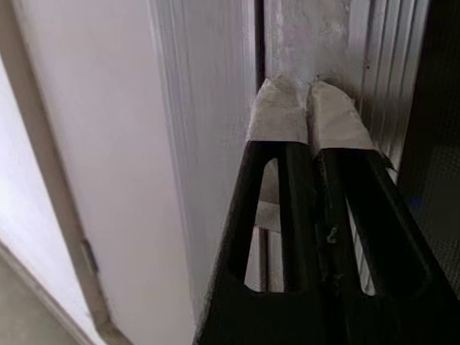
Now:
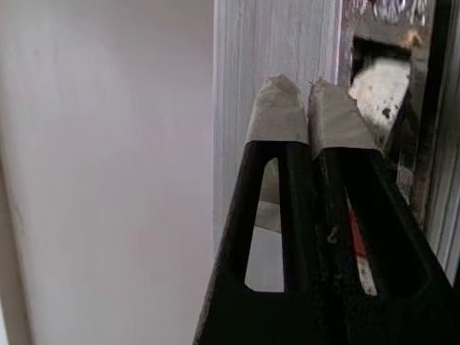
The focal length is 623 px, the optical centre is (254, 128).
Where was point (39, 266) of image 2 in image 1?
[45, 53]
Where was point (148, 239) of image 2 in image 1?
[145, 0]
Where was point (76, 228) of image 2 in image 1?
[73, 1]
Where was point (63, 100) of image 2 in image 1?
out of view
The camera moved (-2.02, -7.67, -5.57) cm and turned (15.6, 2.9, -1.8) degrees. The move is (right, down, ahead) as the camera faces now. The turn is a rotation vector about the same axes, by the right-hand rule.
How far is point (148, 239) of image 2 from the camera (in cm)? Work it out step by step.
In image 1: (145, 0)
Lens distortion: small
Corrected for the turn = (145, 0) rotated by (-15.6, -2.9, 1.8) degrees = (116, 167)
Parallax in y = 167 - 239 = -72 px
Pixels from centre = 167 - 128 = 39 px
Depth = (focal length * move down - pixels from centre * move ahead) / parallax = (623 * (-7.67) - 39 * (-5.57)) / (-72) = (-4778.41 - (-217.23)) / (-72) = -4561.18 / (-72) = 63.3 cm
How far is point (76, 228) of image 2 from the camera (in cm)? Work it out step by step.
In image 1: (73, 1)
Lens distortion: small
Corrected for the turn = (73, 1) rotated by (-15.6, -2.9, 1.8) degrees = (43, 166)
Parallax in y = 166 - 228 = -62 px
Pixels from centre = 166 - 128 = 38 px
Depth = (focal length * move down - pixels from centre * move ahead) / parallax = (623 * (-7.67) - 38 * (-5.57)) / (-62) = (-4778.41 - (-211.66)) / (-62) = -4566.75 / (-62) = 73.7 cm
